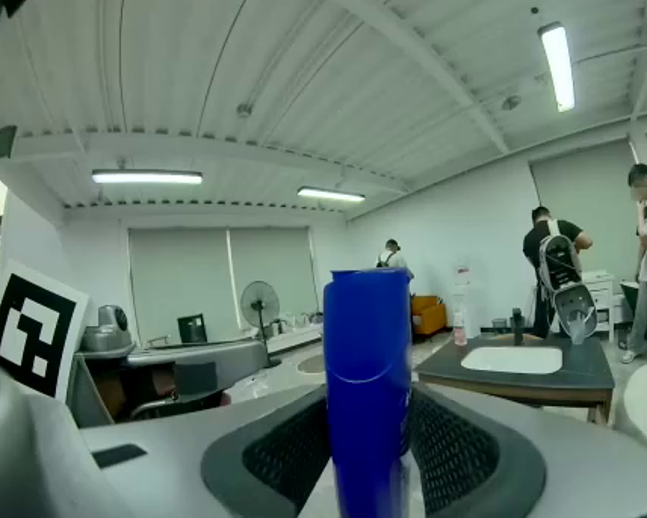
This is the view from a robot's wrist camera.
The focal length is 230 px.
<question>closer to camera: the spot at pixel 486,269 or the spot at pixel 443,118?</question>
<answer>spot at pixel 443,118</answer>
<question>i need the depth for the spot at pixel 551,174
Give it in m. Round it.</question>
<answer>2.1</answer>
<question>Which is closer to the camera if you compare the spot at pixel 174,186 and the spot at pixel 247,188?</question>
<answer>spot at pixel 174,186</answer>
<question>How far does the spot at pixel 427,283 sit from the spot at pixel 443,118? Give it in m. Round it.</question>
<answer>2.7</answer>
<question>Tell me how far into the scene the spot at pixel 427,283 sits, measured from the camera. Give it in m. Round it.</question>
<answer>3.8</answer>
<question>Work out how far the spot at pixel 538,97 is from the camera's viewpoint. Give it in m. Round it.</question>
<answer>1.5</answer>
